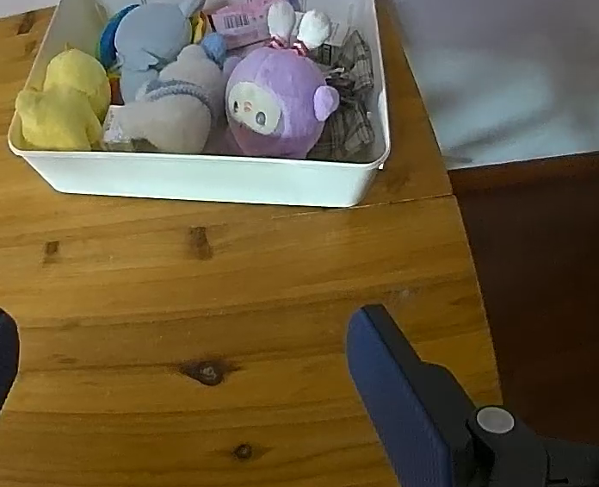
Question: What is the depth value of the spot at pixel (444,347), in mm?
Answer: Estimated at 401 millimetres.

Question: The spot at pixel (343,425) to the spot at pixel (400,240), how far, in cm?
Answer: They're about 15.2 centimetres apart.

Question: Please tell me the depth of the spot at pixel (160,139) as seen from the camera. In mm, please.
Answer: That's 388 millimetres.

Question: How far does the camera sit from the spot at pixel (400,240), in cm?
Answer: It's roughly 43.1 centimetres from the lens.

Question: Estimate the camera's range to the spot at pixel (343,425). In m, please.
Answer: Close to 0.377 metres.

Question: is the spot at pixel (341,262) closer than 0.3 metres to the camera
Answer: no

